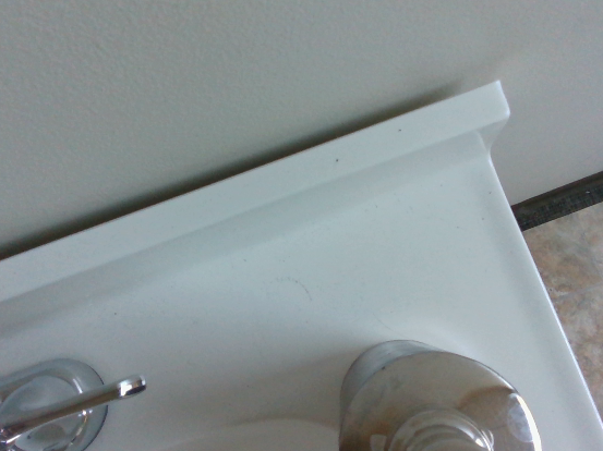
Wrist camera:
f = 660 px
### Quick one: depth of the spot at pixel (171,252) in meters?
The image puts the spot at pixel (171,252) at a depth of 0.342 metres.

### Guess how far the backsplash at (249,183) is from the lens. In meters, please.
The scene depth at the backsplash at (249,183) is 0.325 metres.

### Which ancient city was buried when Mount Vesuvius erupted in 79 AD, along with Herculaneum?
Pompeii was buried in that eruption.

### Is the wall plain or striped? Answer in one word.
Plain

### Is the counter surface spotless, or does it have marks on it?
It has a few small dark specks and faint marks on it.

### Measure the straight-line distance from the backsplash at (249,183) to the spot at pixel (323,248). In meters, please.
Taking depth into account, the backsplash at (249,183) and the spot at pixel (323,248) are 0.068 metres apart.

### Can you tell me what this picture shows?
It shows the corner of a white bathroom-style counter with a raised back edge against a pale wall, with shiny metal fittings in front and a bit of brownish floor to the right.

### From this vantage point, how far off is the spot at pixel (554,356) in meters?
The spot at pixel (554,356) has a depth from the camera of 0.365 metres.

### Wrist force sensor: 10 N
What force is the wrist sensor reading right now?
The wrist force sensor reads 10 N.

